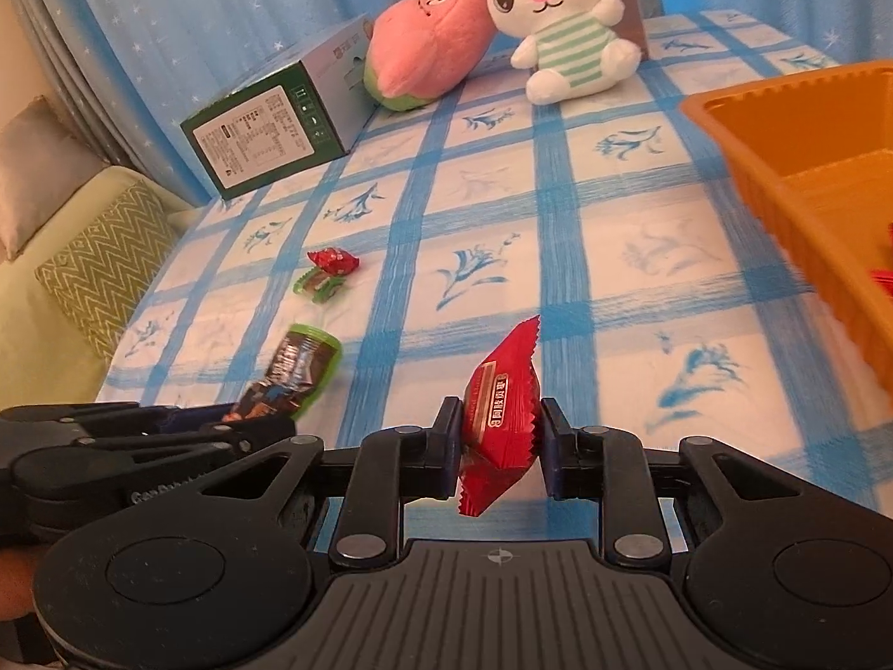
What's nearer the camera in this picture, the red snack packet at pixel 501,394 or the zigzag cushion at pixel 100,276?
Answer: red snack packet
